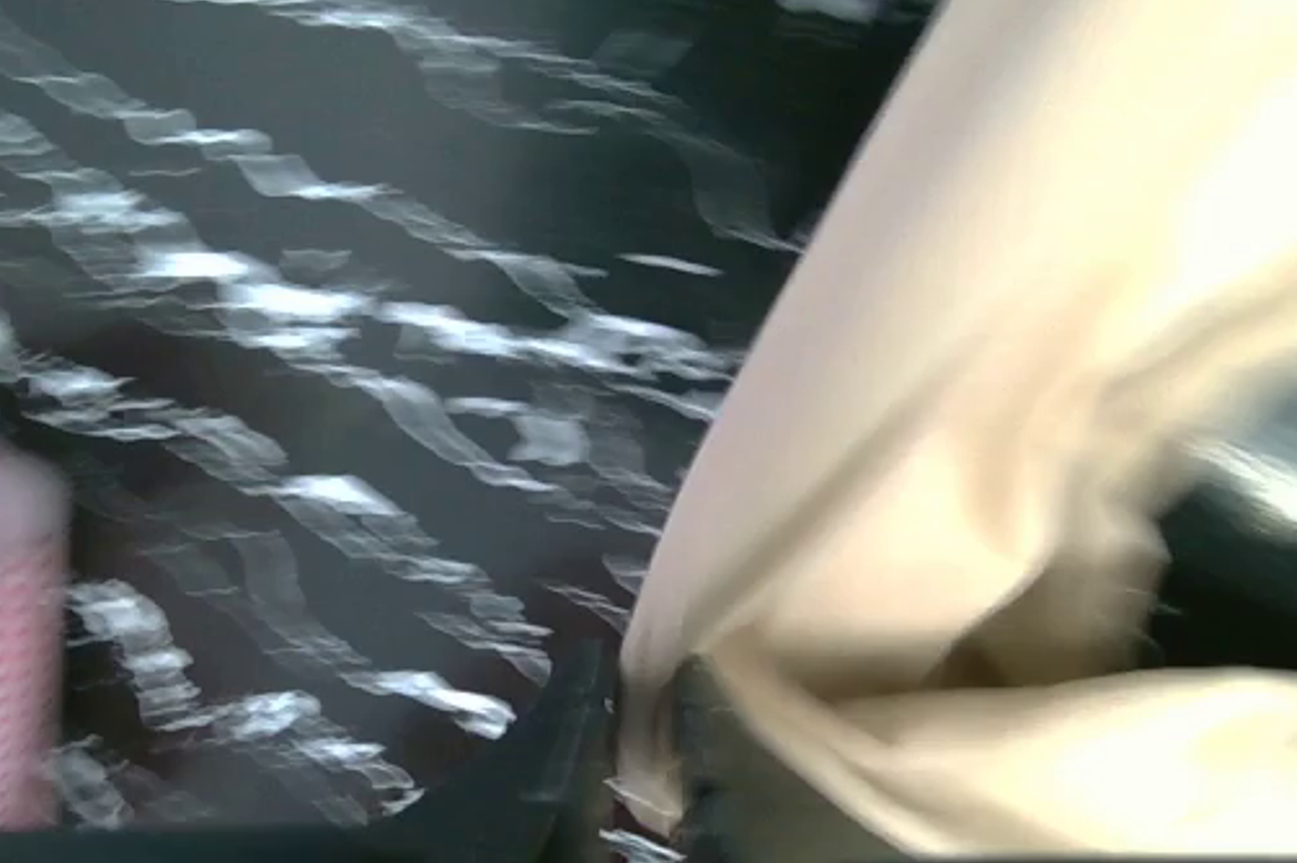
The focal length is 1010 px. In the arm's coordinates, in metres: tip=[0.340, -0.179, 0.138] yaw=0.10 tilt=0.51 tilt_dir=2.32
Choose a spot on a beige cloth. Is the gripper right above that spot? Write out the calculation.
Beige cloth: pixel (1163, 171)
Spot straight below the gripper: (682, 607)
Gap right in the image ≈ 0.068 m
Gap up in the image ≈ 0.064 m
Image right, in the arm's axes = (cos(yaw), sin(yaw)) = (cos(0.10), sin(0.10)) = (0.995, 0.100)
Image up, in the arm's axes = (-sin(yaw), cos(yaw)) = (-0.100, 0.995)
Move = gap right × image right + gap up × image up = 0.068 × (0.995, 0.100) + 0.064 × (-0.100, 0.995) = (0.061, 0.070) m
Goal = tip + move = (0.340, -0.179) + (0.061, 0.070) = (0.401, -0.109) m
Distance to move = √(0.061² + 0.070²) = 0.093 m
Lined up (within 0.02 m)? 0.093 ≥ 0.02, so no
